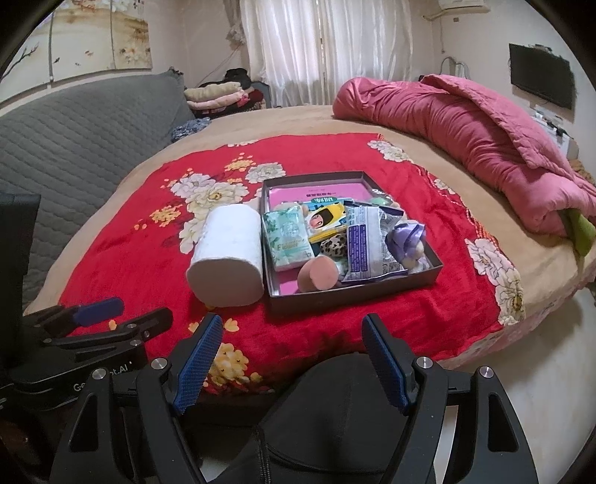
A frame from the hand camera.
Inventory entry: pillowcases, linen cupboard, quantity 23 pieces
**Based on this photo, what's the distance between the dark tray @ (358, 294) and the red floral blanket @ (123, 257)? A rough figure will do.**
approximately 431 millimetres

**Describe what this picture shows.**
Black gripper fingers are in front of a bed where a box of small packaged items sits beside a white paper roll, with a bunched-up pink quilt behind.

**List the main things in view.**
bed, red floral blanket, pink quilt, paper roll, box of small items, curtains, wall-mounted screen, gripper fingers

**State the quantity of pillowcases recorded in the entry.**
23 pieces

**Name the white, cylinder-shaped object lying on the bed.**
It is a roll of white paper.

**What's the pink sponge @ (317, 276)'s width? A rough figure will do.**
approximately 45 millimetres

